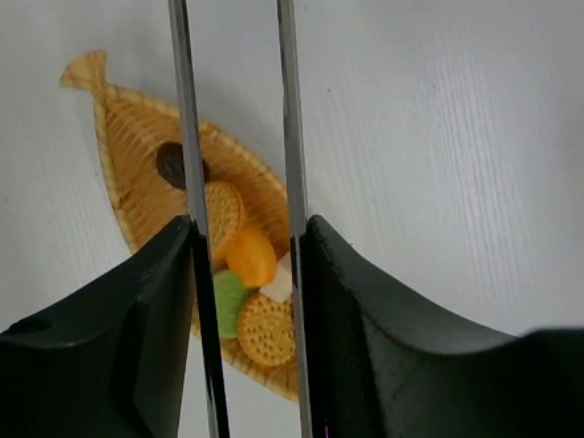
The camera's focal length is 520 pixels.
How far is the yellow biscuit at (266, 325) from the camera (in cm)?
32.4
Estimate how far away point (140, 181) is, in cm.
32.7
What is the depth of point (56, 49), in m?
0.34
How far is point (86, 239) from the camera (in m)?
0.36
